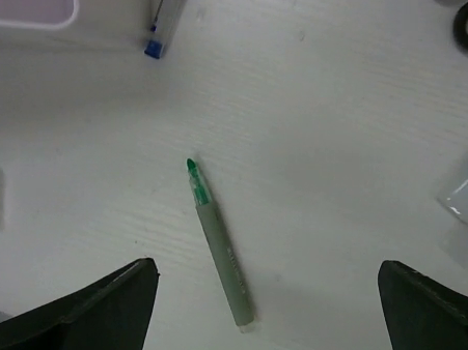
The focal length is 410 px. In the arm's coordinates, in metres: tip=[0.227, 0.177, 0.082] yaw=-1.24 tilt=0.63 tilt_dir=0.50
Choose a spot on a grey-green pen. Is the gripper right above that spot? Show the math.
Grey-green pen: pixel (235, 286)
Where the gripper would land: (285, 214)
Offset right in the image ≈ -0.028 m
Offset up in the image ≈ -0.042 m
Image right, in the arm's axes = (cos(yaw), sin(yaw)) = (cos(-1.24), sin(-1.24)) = (0.325, -0.946)
Image up, in the arm's axes = (-sin(yaw), cos(yaw)) = (0.946, 0.325)
Move = offset right · image right + offset up · image up = -0.028 · (0.325, -0.946) + (-0.042) · (0.946, 0.325) = (-0.049, 0.013) m
New position = tip + move = (0.227, 0.177) + (-0.049, 0.013) = (0.178, 0.190) m
Length of the move = √((-0.049)² + 0.013²) = 0.051 m
Lined up (within 0.02 m)? 0.051 ≥ 0.02, so no
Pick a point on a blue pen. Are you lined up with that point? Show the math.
Blue pen: pixel (172, 0)
Where the gripper would land: (285, 214)
Offset right in the image ≈ -0.057 m
Offset up in the image ≈ 0.112 m
Image right, in the arm's axes = (cos(yaw), sin(yaw)) = (cos(-1.24), sin(-1.24)) = (0.325, -0.946)
Image up, in the arm's axes = (-sin(yaw), cos(yaw)) = (0.946, 0.325)
Move = offset right · image right + offset up · image up = -0.057 · (0.325, -0.946) + 0.112 · (0.946, 0.325) = (0.087, 0.090) m
New position = tip + move = (0.227, 0.177) + (0.087, 0.090) = (0.314, 0.267) m
Length of the move = √(0.087² + 0.090²) = 0.125 m
Lined up (within 0.02 m)? 0.125 ≥ 0.02, so no
